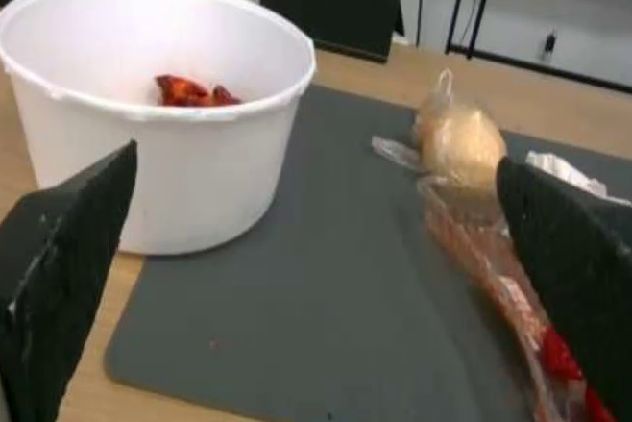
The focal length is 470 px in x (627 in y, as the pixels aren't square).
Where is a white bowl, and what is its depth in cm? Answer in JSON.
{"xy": [83, 46], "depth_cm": 39.8}
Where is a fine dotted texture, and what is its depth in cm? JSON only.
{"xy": [332, 322], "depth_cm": 29.8}
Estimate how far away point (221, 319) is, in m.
0.28
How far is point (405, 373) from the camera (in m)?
0.28
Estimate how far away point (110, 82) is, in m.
0.42
